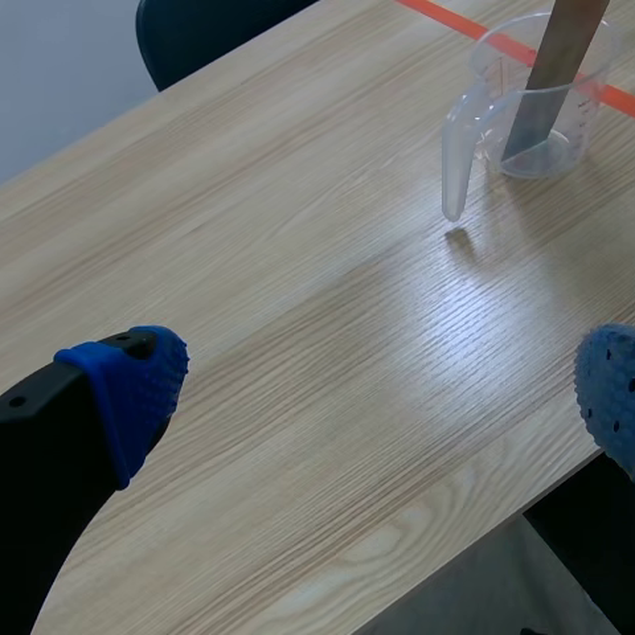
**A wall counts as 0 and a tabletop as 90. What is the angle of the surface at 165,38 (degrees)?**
approx. 33°

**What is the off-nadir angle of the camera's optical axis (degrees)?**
approx. 37°

